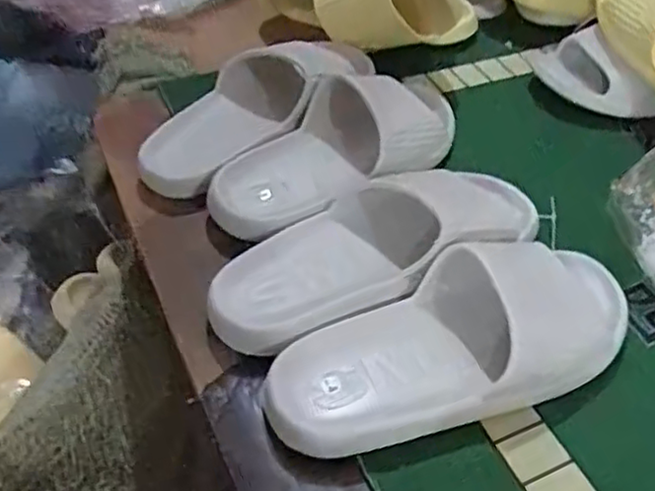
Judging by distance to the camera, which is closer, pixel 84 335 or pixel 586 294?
pixel 586 294

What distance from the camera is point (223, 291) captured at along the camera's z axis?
511 millimetres

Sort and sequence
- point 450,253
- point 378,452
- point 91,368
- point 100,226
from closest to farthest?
point 378,452 → point 450,253 → point 91,368 → point 100,226

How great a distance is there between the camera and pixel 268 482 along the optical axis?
0.420 m

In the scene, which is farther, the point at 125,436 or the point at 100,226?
the point at 100,226

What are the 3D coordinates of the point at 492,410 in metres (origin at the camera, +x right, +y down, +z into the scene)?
(0.106, 0.106, 0.443)

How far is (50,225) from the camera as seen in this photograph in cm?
85.1

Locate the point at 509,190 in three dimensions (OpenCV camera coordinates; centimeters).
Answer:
(15.7, -4.7, 59.8)

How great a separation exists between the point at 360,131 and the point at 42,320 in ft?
1.165

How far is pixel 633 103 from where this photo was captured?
70.7 cm

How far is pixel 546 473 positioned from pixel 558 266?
0.538ft

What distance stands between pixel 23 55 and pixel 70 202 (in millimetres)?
279

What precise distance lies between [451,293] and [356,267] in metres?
0.072

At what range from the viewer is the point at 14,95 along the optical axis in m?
0.923

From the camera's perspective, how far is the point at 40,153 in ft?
2.839

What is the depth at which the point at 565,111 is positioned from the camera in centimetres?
73.2

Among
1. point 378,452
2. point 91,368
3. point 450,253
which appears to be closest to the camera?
point 378,452

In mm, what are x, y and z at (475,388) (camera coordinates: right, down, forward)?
(93, 90, 436)

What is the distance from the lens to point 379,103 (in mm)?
618

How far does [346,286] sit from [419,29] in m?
0.361

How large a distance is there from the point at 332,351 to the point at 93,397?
237mm

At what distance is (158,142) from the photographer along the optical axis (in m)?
0.619

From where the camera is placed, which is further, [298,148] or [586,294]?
[298,148]
